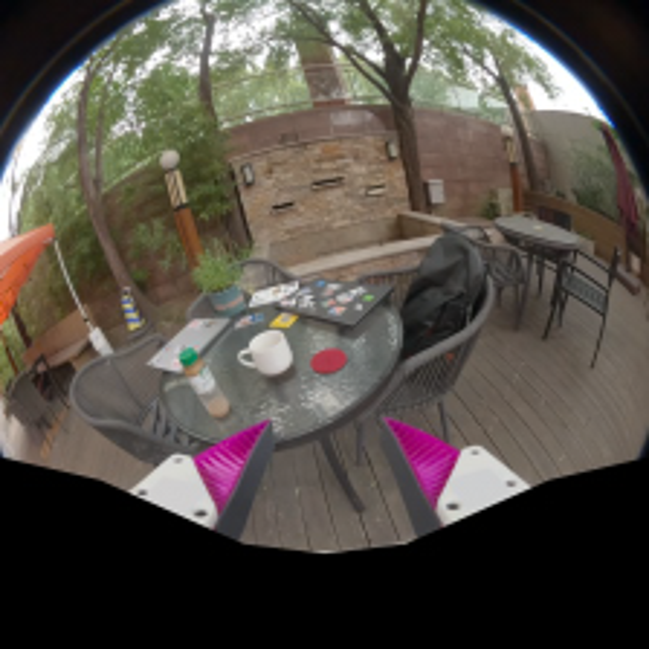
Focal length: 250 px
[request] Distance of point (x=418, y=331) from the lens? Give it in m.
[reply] 0.788 metres or so.
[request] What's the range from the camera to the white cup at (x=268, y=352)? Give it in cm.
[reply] Approximately 57.5 centimetres.
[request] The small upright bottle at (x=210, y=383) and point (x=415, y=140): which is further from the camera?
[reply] That's point (x=415, y=140).
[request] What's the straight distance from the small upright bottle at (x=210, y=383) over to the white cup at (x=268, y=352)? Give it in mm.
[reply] About 155 millimetres apart.
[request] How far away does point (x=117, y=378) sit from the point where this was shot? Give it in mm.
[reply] Maybe 894 millimetres.
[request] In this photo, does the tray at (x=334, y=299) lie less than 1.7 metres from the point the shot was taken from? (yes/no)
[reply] yes
